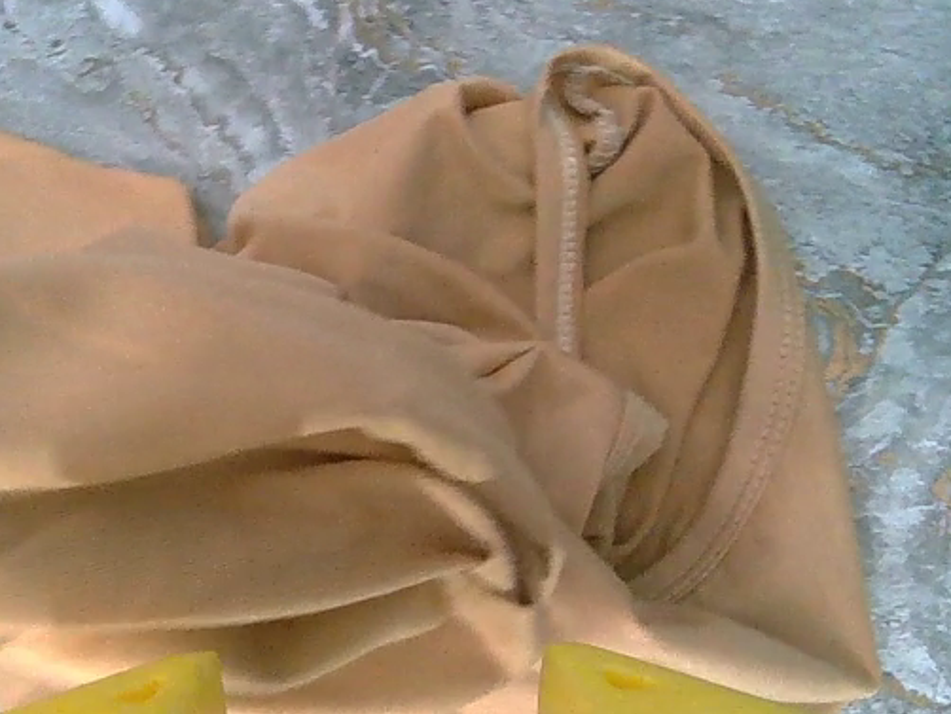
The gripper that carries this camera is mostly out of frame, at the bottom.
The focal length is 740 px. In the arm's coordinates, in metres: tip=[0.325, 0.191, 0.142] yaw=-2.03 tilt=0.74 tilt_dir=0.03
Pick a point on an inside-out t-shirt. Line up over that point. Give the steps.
Inside-out t-shirt: at (239, 385)
Spot straight below the gripper: (486, 639)
Gap right in the picture ≈ -0.023 m
Gap up in the picture ≈ 0.041 m
Picture right, in the arm's axes = (cos(yaw), sin(yaw)) = (cos(-2.03), sin(-2.03)) = (-0.443, -0.896)
Picture up, in the arm's axes = (-sin(yaw), cos(yaw)) = (0.896, -0.443)
Move = gap right × picture right + gap up × picture up = -0.023 × (-0.443, -0.896) + 0.041 × (0.896, -0.443) = (0.047, 0.002) m
New position = tip + move = (0.325, 0.191) + (0.047, 0.002) = (0.372, 0.193) m
Distance to move = √(0.047² + 0.002²) = 0.047 m
Lined up already (within 0.02 m)? 0.047 ≥ 0.02, so no
